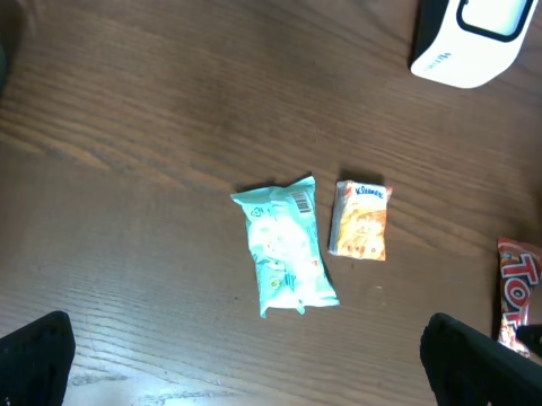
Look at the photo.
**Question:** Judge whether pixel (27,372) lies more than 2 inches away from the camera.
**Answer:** yes

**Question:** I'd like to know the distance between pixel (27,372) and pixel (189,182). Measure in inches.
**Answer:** 11 inches

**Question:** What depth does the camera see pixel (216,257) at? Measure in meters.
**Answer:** 0.35 meters

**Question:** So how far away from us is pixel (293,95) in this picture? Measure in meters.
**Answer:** 0.38 meters

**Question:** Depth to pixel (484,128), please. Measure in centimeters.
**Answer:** 44 centimeters

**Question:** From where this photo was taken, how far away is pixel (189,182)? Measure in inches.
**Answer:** 14 inches

